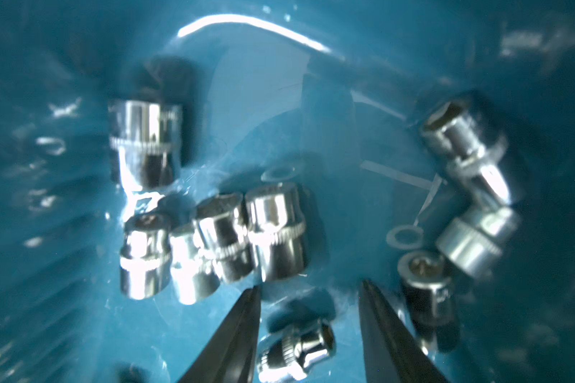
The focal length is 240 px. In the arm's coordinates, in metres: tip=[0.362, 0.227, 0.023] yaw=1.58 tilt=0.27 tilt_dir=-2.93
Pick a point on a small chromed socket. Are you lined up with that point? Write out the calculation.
Small chromed socket: pixel (298, 348)
Where the gripper would land: (308, 294)
Gap right in the picture ≈ -0.003 m
Gap up in the picture ≈ -0.012 m
Picture right, in the arm's axes = (cos(yaw), sin(yaw)) = (cos(1.58), sin(1.58)) = (-0.009, 1.000)
Picture up, in the arm's axes = (-sin(yaw), cos(yaw)) = (-1.000, -0.009)
Move = gap right · picture right + gap up · picture up = -0.003 · (-0.009, 1.000) + (-0.012) · (-1.000, -0.009) = (0.012, -0.003) m
New position = tip + move = (0.362, 0.227) + (0.012, -0.003) = (0.374, 0.224) m
Distance to move = √(0.012² + (-0.003)²) = 0.012 m
Lined up (within 0.02 m)? 0.012 < 0.02, so yes
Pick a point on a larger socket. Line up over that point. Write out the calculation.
Larger socket: pixel (144, 143)
Where the gripper would land: (308, 294)
Gap right in the picture ≈ -0.048 m
Gap up in the picture ≈ 0.059 m
Picture right, in the arm's axes = (cos(yaw), sin(yaw)) = (cos(1.58), sin(1.58)) = (-0.009, 1.000)
Picture up, in the arm's axes = (-sin(yaw), cos(yaw)) = (-1.000, -0.009)
Move = gap right · picture right + gap up · picture up = -0.048 · (-0.009, 1.000) + 0.059 · (-1.000, -0.009) = (-0.059, -0.049) m
New position = tip + move = (0.362, 0.227) + (-0.059, -0.049) = (0.303, 0.178) m
Distance to move = √((-0.059)² + (-0.049)²) = 0.077 m
Lined up before moving (within 0.02 m)? 0.077 ≥ 0.02, so no
